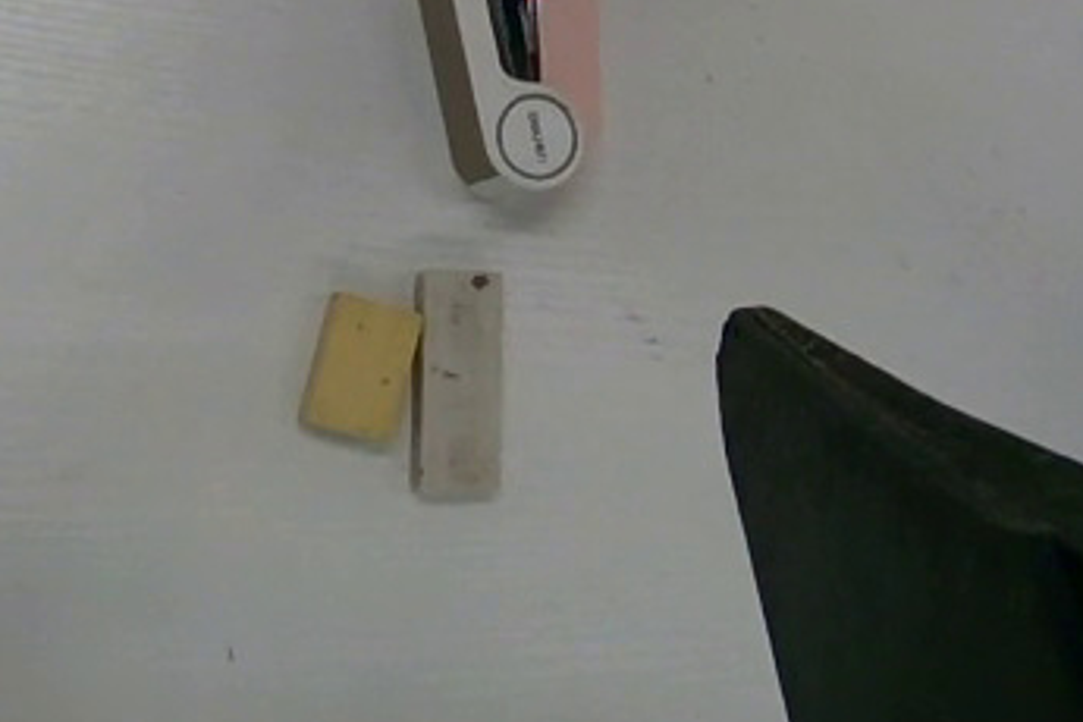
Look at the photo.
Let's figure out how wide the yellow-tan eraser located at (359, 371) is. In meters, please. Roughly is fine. 0.02
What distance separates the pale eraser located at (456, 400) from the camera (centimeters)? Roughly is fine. 30
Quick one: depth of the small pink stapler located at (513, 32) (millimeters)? 299
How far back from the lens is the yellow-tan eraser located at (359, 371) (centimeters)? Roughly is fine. 29
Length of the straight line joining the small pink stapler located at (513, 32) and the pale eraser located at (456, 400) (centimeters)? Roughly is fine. 9
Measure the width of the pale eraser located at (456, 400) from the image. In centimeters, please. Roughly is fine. 2
